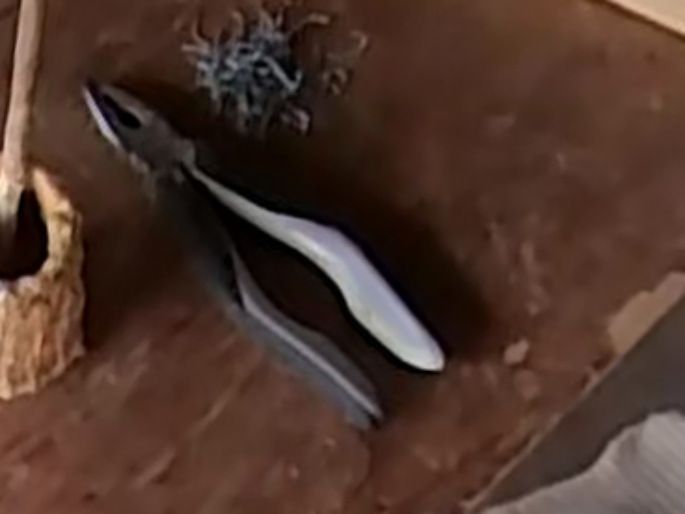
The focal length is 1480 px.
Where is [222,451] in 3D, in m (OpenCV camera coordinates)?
(-0.050, 0.080, 0.617)

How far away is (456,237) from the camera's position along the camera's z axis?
0.675 meters

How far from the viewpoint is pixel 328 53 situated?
0.707 meters

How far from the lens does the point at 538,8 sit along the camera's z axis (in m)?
0.742

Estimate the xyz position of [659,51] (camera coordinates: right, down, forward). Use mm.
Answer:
(145, -97, 735)

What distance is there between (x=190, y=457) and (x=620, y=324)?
0.192 meters

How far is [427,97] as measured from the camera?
0.712m

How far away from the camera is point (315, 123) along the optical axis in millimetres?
694

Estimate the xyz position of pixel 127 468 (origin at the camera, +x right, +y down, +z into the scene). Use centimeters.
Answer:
(-8.8, 8.7, 60.6)

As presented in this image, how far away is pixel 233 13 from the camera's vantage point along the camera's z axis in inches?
27.94

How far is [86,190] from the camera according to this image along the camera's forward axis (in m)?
0.660

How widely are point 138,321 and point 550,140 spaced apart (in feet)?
0.696

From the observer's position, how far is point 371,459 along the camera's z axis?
2.041ft

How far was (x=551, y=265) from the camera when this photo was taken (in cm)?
67.9
